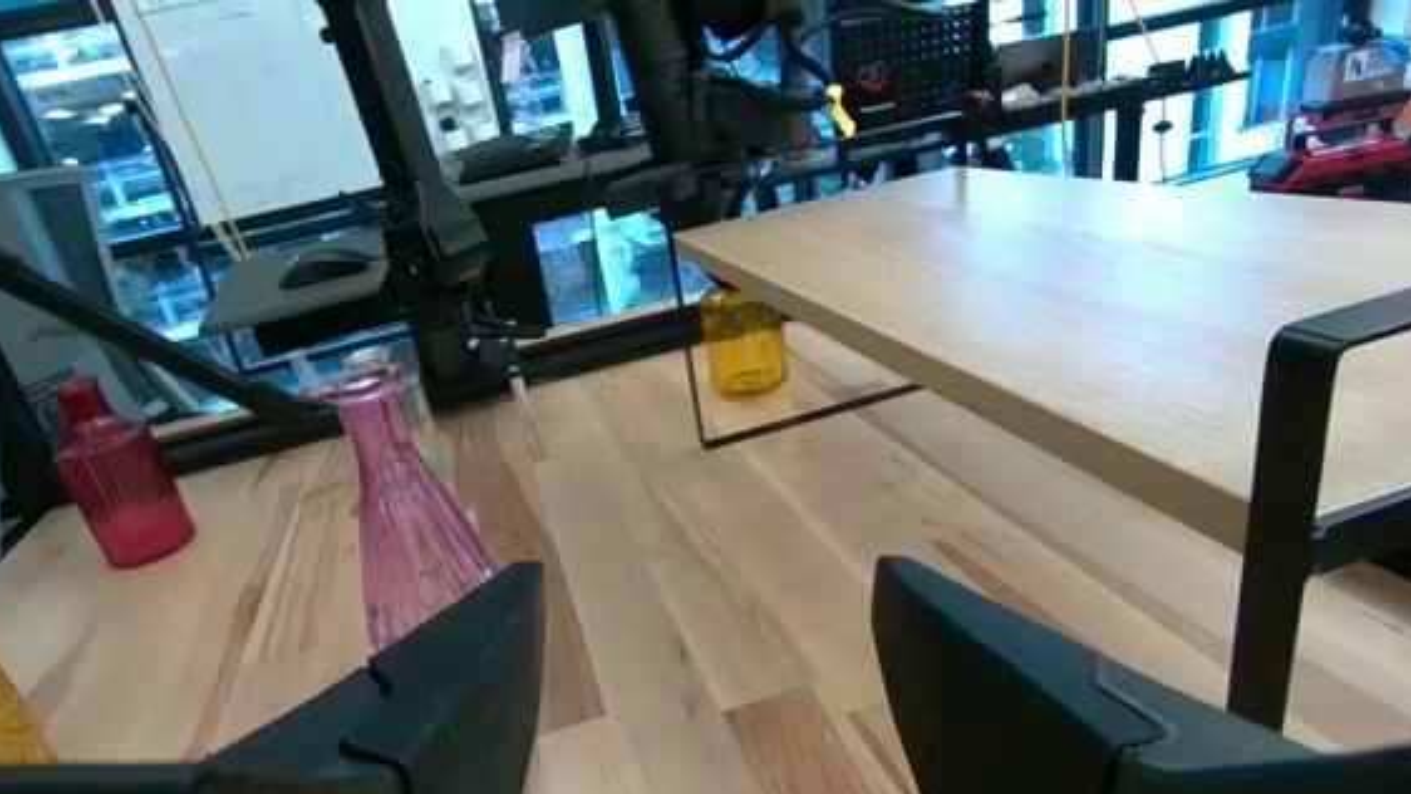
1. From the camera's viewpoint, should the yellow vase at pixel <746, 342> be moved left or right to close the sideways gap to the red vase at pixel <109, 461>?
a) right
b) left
b
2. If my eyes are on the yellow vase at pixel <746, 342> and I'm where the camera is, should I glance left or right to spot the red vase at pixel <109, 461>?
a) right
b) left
b
